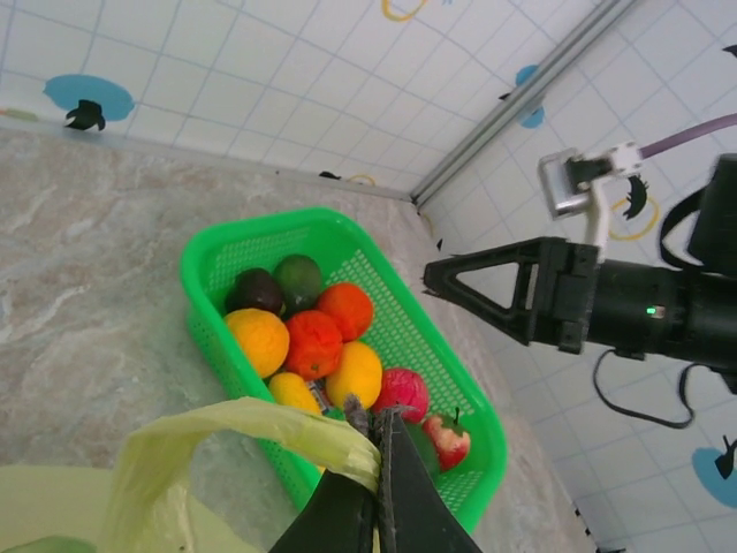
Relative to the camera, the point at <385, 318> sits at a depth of 58 cm.
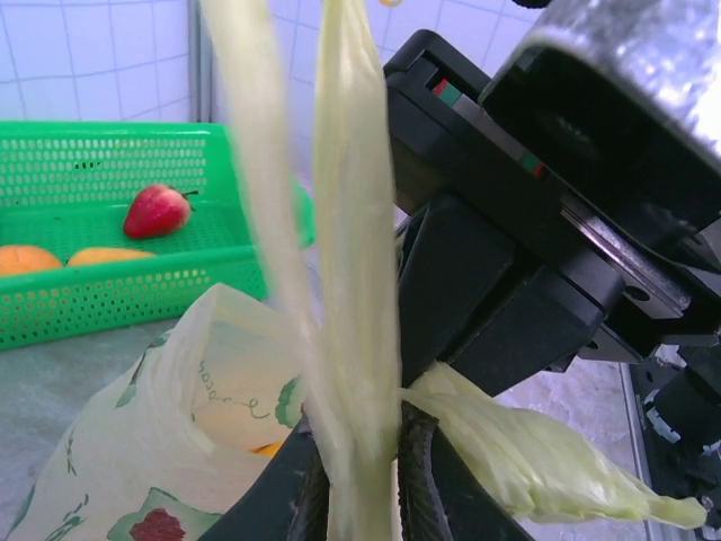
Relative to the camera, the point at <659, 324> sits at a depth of 11 cm.
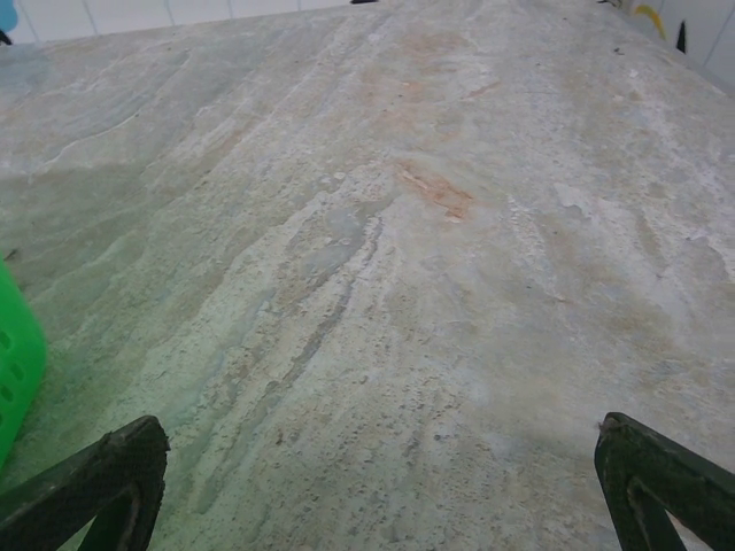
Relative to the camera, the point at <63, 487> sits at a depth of 7 cm.
